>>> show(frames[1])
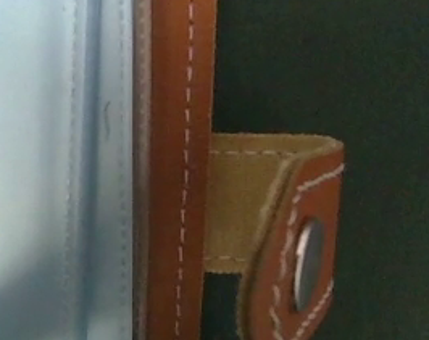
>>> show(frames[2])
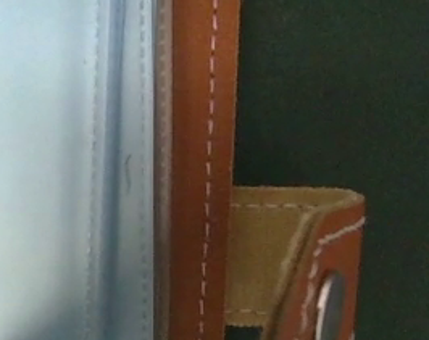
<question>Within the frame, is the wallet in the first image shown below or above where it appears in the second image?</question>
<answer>above</answer>
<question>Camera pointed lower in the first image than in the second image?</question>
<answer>yes</answer>
